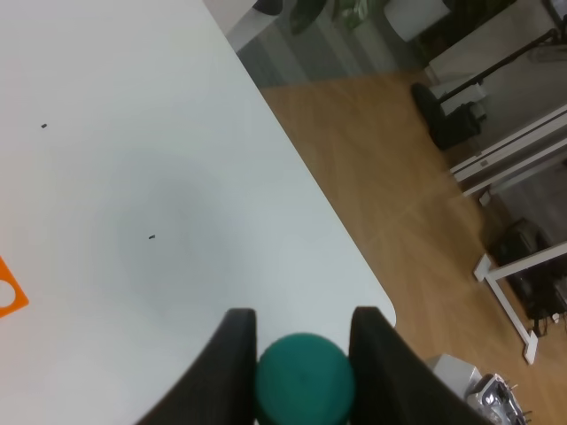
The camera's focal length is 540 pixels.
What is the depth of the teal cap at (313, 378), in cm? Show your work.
Physical size ≈ 1.9 cm
Opposite edges: (255, 378), (353, 378)
Apparent size = 353 - 255 = 98 px
Depth = focal length · physical size / apparent size = 540 · 1.9 / 98 = 10.5 cm
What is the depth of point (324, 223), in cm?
63.9
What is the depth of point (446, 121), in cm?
261.2
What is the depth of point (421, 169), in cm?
231.4
